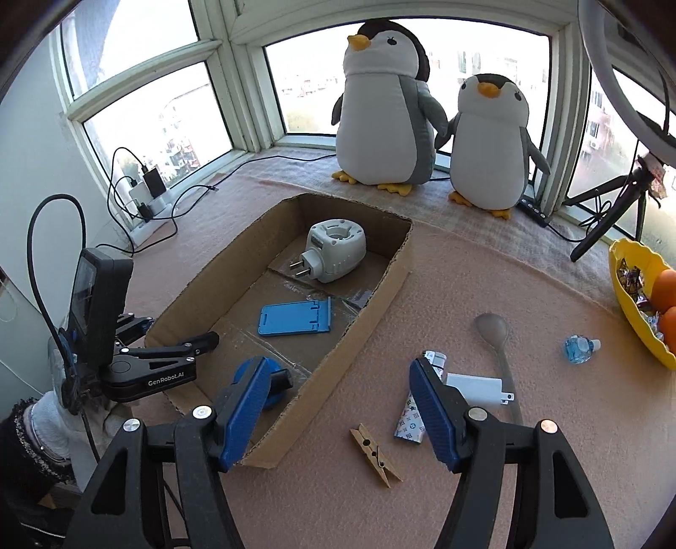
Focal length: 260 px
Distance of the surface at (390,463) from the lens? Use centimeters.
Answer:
16.4cm.
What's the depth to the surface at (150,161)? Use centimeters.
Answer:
45.4cm.
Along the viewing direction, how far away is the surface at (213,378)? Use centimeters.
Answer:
23.3cm.
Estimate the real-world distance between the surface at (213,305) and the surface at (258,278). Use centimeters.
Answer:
6.6cm.
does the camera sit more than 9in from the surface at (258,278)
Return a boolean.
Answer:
True
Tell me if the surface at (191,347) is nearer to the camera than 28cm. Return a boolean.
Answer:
True
